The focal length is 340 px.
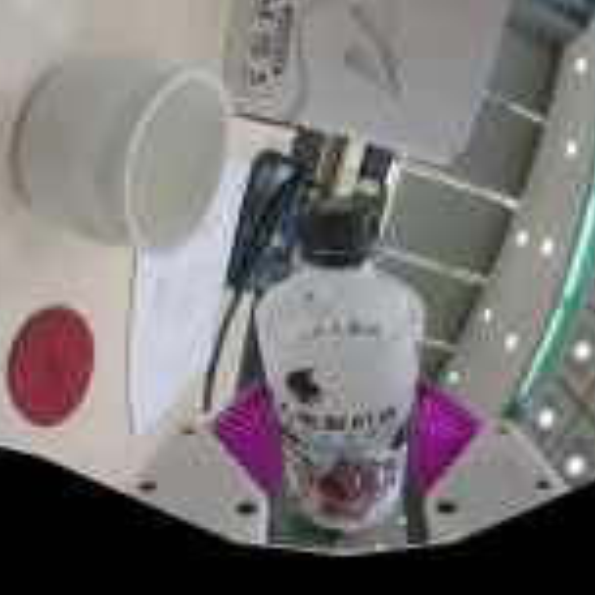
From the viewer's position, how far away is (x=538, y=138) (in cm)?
387.0

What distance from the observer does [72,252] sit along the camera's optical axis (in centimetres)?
17.8

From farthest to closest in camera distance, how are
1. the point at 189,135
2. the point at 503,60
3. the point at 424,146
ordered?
the point at 503,60
the point at 424,146
the point at 189,135

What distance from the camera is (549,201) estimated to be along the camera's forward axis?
337.6 centimetres

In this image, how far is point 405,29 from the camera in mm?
185

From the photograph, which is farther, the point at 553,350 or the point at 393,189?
the point at 393,189

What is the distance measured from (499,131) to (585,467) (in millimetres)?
4686

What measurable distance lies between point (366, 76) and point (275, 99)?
84 millimetres

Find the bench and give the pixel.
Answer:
(5,260)

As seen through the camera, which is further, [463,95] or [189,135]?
[463,95]

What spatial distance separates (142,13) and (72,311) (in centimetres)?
19.1

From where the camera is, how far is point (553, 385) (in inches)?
99.28

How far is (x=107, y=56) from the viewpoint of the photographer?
0.106 m

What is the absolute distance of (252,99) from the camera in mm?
270

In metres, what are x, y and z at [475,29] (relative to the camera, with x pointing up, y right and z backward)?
(0.192, 0.124, -0.164)

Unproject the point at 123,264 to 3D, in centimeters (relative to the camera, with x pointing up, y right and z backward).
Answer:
(2.0, -13.5, -23.8)

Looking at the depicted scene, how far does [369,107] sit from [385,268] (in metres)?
5.474

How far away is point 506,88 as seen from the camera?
3.669 metres
